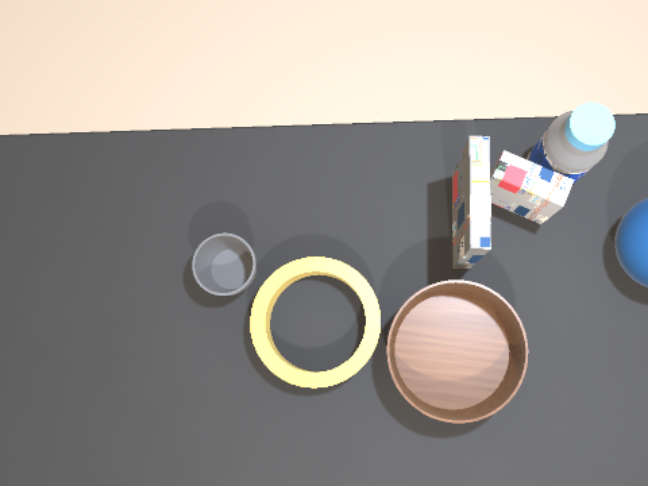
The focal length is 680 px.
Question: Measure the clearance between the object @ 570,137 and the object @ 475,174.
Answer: 5 centimeters

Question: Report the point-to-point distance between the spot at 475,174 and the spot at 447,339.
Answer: 14 centimeters

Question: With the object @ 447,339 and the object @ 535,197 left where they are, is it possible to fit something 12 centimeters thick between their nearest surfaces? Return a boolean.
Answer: false

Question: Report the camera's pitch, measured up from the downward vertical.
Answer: 10 degrees

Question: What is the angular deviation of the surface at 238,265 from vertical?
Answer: 90 degrees

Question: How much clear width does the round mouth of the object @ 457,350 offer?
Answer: 10 centimeters

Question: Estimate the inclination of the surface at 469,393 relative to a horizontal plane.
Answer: 0 degrees

